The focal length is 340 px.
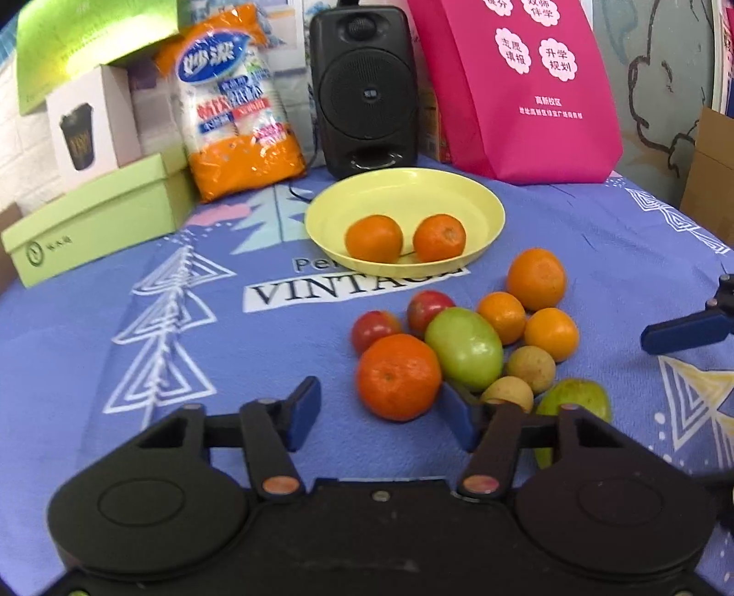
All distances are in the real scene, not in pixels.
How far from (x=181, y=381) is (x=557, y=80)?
561 millimetres

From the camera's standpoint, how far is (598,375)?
6.64 inches

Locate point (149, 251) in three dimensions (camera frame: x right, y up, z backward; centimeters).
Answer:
(-25.0, 5.6, -30.9)

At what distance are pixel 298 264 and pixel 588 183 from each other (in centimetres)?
42.9

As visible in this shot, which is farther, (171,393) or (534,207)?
(534,207)

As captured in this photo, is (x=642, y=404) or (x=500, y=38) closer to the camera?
(x=642, y=404)

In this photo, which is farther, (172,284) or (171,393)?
(172,284)

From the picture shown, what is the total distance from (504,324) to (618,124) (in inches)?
18.75

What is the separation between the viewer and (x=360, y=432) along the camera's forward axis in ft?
0.516

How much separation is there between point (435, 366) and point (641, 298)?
20.0cm

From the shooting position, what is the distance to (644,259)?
261 millimetres

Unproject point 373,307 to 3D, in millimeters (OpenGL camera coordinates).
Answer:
(-4, -3, -234)

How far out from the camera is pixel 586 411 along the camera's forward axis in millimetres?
85

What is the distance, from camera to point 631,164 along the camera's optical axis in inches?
27.29

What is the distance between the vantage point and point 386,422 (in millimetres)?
162

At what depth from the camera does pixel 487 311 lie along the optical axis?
0.192 m

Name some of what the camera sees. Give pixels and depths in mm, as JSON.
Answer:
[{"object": "big orange", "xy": [397, 377], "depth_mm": 151}]

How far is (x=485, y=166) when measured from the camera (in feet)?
1.189
